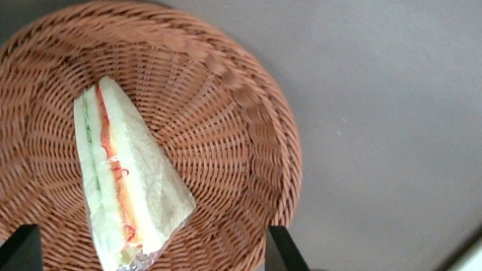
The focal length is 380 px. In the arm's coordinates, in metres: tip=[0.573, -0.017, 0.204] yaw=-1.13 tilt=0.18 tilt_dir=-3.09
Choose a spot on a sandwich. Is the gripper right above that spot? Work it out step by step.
Sandwich: pixel (124, 180)
Where the gripper would land: (184, 98)
Offset right in the image ≈ -0.040 m
Offset up in the image ≈ -0.038 m
Image right, in the arm's axes = (cos(yaw), sin(yaw)) = (cos(-1.13), sin(-1.13)) = (0.427, -0.904)
Image up, in the arm's axes = (-sin(yaw), cos(yaw)) = (0.904, 0.427)
Move = offset right × image right + offset up × image up = -0.040 × (0.427, -0.904) + (-0.038) × (0.904, 0.427) = (-0.051, 0.020) m
Target = tip + move = (0.573, -0.017) + (-0.051, 0.020) = (0.522, 0.003) m
Length of the move = √((-0.051)² + 0.020²) = 0.055 m
Lined up (within 0.02 m)? 0.055 ≥ 0.02, so no
